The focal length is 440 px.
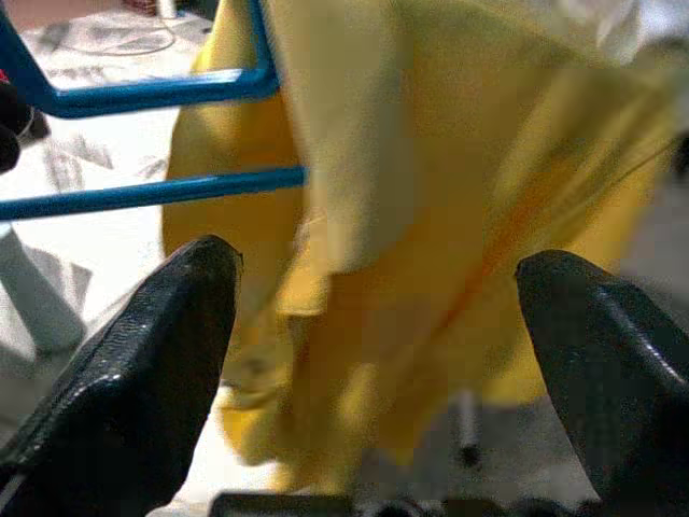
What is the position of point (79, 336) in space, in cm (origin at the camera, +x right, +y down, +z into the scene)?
(-51.3, 15.9, 84.0)

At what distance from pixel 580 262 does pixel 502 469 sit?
86.4cm

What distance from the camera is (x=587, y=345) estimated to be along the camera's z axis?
0.242ft

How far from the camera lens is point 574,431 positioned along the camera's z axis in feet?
0.254

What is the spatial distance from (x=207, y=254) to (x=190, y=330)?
0.81 inches

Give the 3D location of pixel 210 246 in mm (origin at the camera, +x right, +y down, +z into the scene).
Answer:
(-28, -2, 91)

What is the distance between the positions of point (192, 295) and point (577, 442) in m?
0.071

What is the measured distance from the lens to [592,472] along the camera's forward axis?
0.234 feet

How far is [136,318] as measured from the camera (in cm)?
6.5

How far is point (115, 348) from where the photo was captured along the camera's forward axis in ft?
0.199

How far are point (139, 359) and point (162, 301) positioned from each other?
0.011 metres

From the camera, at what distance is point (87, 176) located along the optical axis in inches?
45.56

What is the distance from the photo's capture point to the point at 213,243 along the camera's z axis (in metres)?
0.094

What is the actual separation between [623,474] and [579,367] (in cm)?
1.7

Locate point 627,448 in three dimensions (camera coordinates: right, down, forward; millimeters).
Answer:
(43, 29, 65)

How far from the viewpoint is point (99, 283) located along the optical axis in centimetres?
92.1

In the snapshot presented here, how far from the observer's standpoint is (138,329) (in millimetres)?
63

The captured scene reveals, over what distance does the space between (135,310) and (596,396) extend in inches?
2.97
